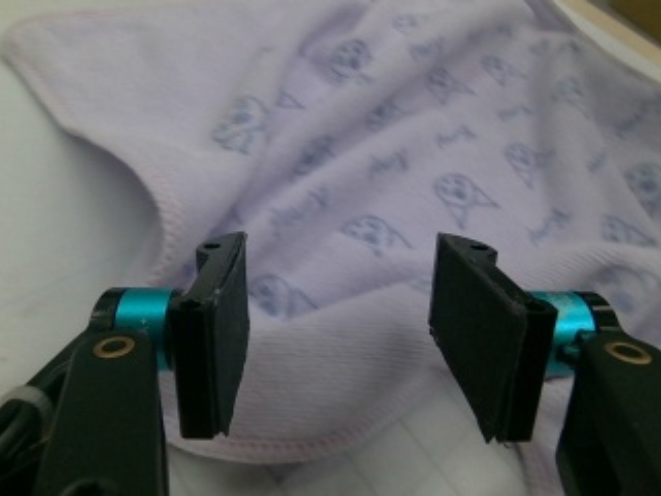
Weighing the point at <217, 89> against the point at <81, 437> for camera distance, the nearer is the point at <81, 437>.
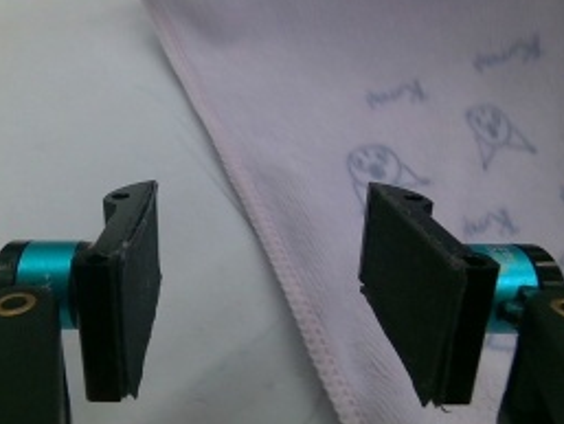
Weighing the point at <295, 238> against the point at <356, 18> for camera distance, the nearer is the point at <295, 238>.
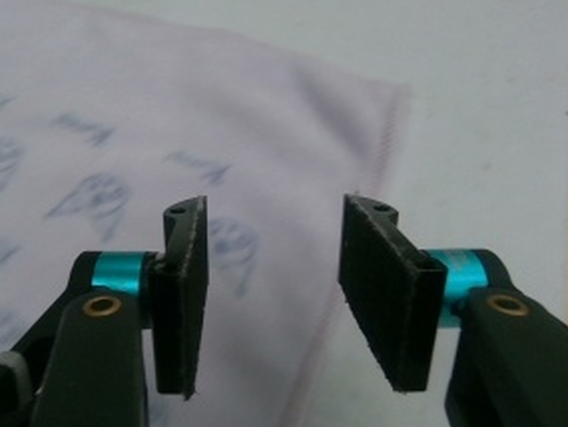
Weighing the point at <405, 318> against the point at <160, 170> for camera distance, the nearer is the point at <405, 318>.
